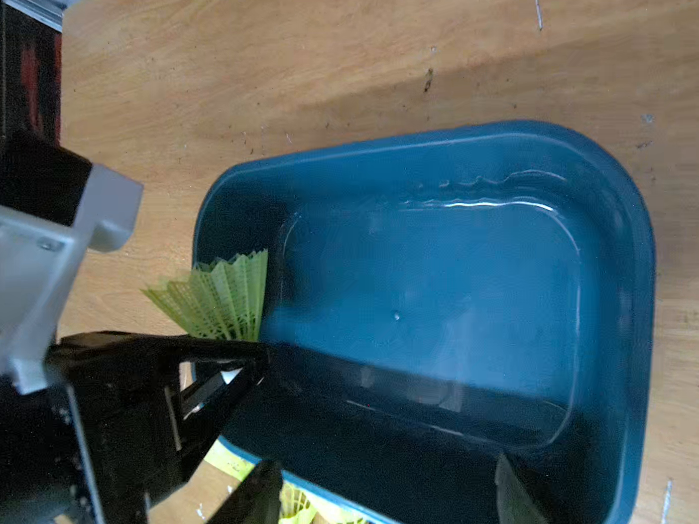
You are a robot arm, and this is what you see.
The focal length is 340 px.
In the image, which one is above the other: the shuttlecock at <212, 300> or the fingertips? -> the shuttlecock at <212, 300>
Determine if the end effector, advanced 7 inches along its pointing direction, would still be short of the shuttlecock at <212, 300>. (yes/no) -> no
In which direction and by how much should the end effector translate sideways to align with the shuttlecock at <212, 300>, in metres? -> left 0.096
